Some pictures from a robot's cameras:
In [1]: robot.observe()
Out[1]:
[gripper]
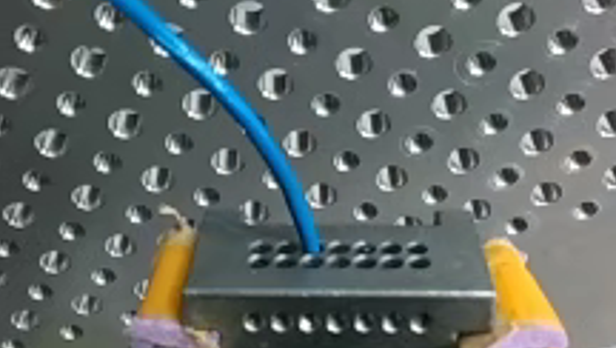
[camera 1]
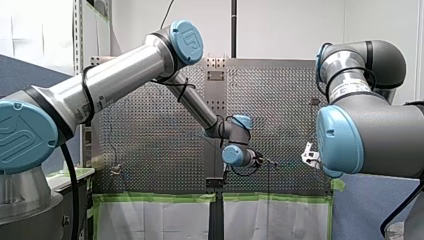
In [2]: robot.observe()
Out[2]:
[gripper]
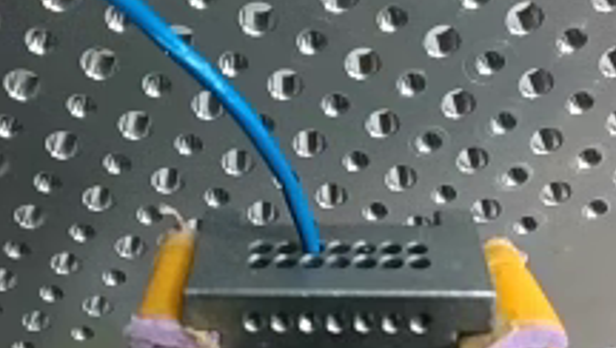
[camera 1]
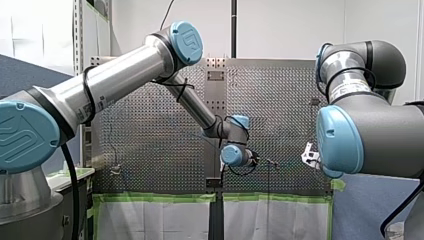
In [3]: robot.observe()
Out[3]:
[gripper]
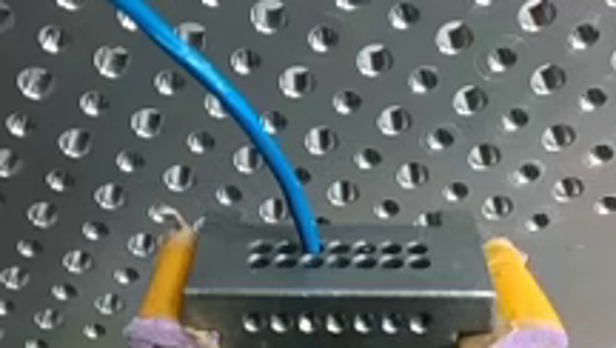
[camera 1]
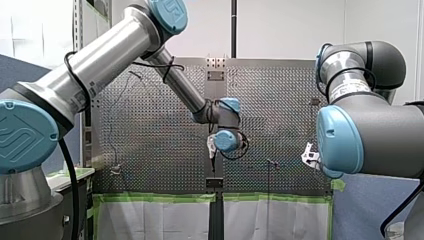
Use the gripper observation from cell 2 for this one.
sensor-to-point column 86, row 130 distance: 0.22 m
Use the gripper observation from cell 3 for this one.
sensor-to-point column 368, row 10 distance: 0.20 m
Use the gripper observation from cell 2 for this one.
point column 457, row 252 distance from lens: 0.12 m
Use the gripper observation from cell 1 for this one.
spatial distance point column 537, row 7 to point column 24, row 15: 0.12 m
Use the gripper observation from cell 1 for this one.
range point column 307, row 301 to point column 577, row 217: 0.16 m
